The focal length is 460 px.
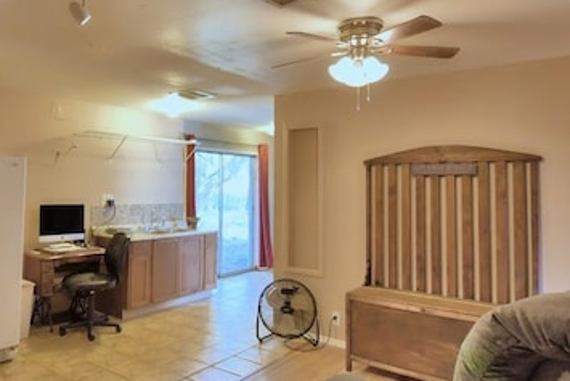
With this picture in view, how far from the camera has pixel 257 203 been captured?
25.8 feet

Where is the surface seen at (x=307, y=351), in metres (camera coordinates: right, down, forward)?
(0.16, 1.40, 4.24)

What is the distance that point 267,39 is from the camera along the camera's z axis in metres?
2.89

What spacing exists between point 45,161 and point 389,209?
3408mm

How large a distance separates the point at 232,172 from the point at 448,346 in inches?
187

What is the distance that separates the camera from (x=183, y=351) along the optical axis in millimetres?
4037

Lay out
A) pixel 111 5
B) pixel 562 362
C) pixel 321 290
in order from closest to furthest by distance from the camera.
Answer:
1. pixel 562 362
2. pixel 111 5
3. pixel 321 290

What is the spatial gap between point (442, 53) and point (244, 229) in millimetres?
5635

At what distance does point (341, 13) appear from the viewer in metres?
2.52

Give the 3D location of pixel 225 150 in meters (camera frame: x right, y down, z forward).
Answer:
(-0.95, -0.62, 7.03)

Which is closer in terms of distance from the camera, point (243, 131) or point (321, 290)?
point (321, 290)

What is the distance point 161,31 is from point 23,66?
58.8 inches

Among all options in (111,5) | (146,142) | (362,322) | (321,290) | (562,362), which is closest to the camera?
(562,362)

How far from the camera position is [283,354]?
4.12 meters

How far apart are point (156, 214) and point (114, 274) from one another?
1618 mm

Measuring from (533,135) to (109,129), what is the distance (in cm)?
409

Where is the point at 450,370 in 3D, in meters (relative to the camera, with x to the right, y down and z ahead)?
(1.07, 1.20, 3.43)

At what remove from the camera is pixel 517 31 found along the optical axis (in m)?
2.95

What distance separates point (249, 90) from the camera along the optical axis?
175 inches

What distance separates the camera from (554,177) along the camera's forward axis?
361 centimetres

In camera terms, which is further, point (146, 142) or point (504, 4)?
point (146, 142)

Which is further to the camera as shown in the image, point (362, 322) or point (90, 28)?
point (362, 322)

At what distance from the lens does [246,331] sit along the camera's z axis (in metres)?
4.67
